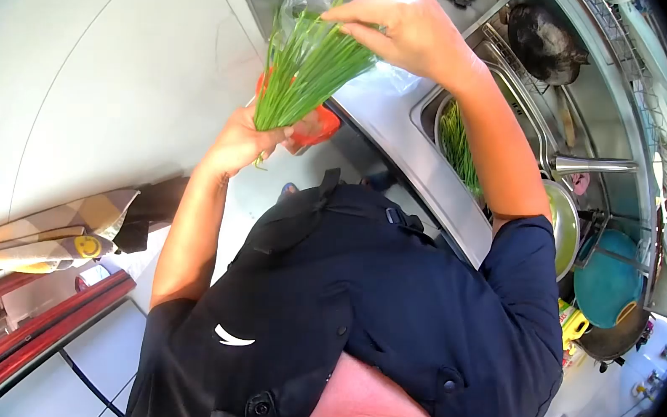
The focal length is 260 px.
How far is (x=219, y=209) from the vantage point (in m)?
0.36

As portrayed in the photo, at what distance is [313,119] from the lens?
28.64 inches

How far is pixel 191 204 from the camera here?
0.32 meters

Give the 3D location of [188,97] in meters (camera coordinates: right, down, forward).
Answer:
(-0.388, -0.306, 0.578)

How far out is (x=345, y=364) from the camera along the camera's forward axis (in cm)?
17.1

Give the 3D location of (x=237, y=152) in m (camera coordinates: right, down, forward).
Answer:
(-0.127, -0.076, 0.324)

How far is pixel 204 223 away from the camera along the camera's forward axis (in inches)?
13.12

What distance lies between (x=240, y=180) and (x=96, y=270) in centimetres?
128.9

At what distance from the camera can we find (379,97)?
0.58 meters

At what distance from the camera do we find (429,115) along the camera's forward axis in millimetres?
702

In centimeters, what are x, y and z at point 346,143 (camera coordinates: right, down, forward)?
(6.6, -32.2, 126.9)

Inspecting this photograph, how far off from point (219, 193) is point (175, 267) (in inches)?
5.01

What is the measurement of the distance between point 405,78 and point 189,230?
0.44m

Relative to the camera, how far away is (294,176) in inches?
53.45

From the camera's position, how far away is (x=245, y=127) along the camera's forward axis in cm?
32.5
